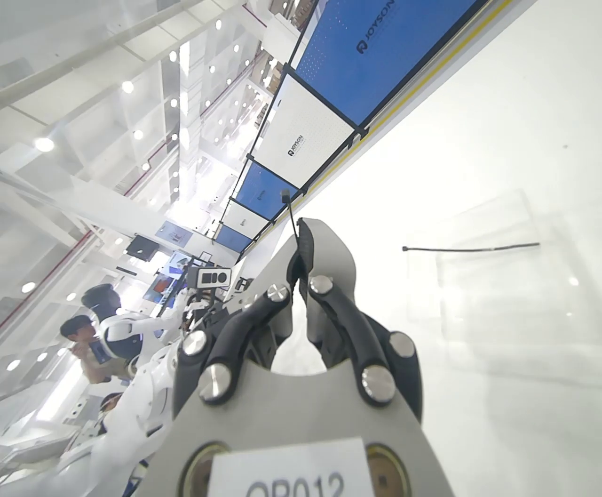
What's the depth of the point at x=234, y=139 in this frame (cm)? Its depth is about 686.6 centimetres.
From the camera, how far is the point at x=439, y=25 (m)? That's 1.660 metres.
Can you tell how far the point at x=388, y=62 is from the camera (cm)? 192.4 centimetres, roughly.
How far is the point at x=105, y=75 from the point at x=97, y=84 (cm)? About 24.9 centimetres, straight-line.
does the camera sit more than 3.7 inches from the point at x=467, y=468 Yep.
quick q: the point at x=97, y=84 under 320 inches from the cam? Yep.
